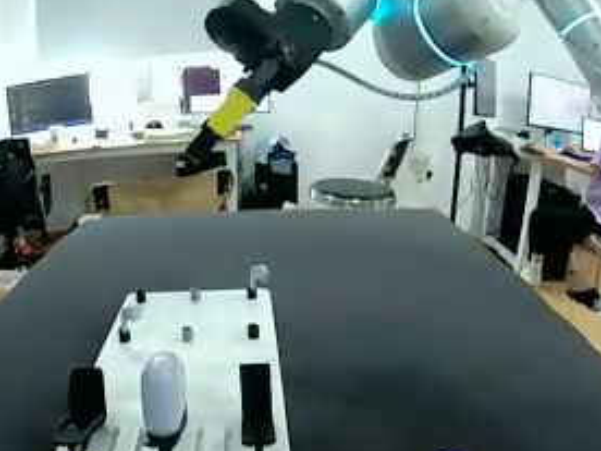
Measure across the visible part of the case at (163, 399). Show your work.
Actual size ≈ 5.8 cm
Edges: (163, 351), (163, 445)
Size in the image = 445 − 351 = 94 px
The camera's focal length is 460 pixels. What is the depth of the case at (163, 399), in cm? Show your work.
Distance = focal length × actual size / size in the image = 460 × 5.8 / 94 = 28.4 cm
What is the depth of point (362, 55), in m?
2.662
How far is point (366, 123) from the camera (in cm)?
284.5
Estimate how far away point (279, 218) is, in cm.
78.6
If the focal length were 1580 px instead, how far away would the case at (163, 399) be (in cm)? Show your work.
Distance = focal length × actual size / size in the image = 1580 × 5.8 / 94 = 97.5 cm
